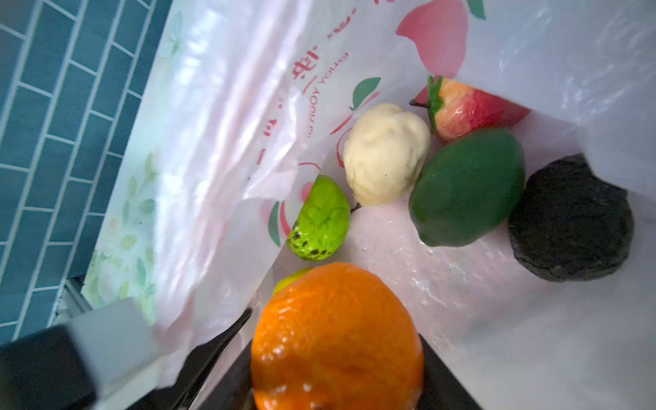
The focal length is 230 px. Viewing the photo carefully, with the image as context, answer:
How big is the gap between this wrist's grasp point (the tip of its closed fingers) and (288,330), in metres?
0.03

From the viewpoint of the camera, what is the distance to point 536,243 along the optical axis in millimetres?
134

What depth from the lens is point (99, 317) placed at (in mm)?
87

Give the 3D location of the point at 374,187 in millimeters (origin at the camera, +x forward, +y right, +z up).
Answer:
(175, 31, 19)

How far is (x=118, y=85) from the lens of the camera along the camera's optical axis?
1.482 ft

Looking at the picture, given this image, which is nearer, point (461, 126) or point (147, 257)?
point (461, 126)

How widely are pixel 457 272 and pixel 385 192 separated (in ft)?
0.30

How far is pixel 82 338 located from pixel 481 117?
0.23 metres

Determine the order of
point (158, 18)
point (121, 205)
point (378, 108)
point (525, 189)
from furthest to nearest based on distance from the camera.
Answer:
point (158, 18), point (121, 205), point (378, 108), point (525, 189)

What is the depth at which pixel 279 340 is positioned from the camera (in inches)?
3.11

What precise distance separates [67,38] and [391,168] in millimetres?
580

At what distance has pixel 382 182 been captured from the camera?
0.563ft

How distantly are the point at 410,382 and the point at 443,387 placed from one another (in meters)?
0.01

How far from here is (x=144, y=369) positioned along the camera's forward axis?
88 millimetres

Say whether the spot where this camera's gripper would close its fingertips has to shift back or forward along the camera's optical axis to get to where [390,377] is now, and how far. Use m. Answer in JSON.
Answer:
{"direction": "back", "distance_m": 0.020}

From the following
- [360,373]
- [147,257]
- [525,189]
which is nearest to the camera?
[360,373]

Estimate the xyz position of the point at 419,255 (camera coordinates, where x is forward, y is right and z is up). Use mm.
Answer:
(209, 78, -36)

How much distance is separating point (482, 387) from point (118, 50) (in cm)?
71.6

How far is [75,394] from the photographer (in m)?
0.07

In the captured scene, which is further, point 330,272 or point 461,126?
point 461,126

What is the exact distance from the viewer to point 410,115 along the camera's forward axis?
0.17m

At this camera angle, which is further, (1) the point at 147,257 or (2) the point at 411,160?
(1) the point at 147,257

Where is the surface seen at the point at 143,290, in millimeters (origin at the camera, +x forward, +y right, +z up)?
(376, -311, -118)

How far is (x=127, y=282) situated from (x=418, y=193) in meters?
0.49

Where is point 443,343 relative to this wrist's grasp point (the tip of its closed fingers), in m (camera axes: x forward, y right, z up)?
(0.099, 0.094, -0.051)

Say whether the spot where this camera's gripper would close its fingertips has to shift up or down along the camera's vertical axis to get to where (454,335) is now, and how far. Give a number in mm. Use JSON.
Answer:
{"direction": "down", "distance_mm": 44}

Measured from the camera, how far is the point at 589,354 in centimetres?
15.8
